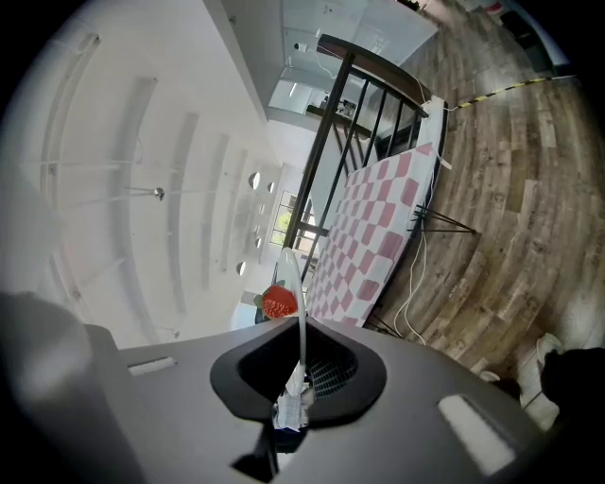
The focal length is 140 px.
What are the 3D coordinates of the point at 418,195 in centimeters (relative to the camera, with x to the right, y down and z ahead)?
(35.3, -14.9, 35.6)

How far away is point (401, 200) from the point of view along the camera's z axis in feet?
1.254

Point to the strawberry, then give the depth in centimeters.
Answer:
(279, 301), 12.2 centimeters

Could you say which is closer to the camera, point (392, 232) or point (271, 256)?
point (392, 232)

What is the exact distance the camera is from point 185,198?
2.793 m

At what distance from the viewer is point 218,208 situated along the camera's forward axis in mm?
4229

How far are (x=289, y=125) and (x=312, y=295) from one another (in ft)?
12.113

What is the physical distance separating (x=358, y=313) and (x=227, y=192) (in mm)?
5138

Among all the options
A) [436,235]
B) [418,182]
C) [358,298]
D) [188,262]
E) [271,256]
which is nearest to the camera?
[418,182]

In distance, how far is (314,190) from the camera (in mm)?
2435

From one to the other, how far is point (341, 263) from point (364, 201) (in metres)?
0.310

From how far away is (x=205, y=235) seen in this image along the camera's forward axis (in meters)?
4.035

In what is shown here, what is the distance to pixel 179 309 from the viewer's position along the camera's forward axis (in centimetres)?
309.8

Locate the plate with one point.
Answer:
[295,283]

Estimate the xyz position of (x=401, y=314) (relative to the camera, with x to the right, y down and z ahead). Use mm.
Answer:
(795, 573, 955)

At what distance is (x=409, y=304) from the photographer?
911 millimetres

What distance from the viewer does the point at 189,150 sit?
231.2 centimetres

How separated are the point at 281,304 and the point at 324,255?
2.823 feet

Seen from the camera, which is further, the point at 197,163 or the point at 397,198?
the point at 197,163
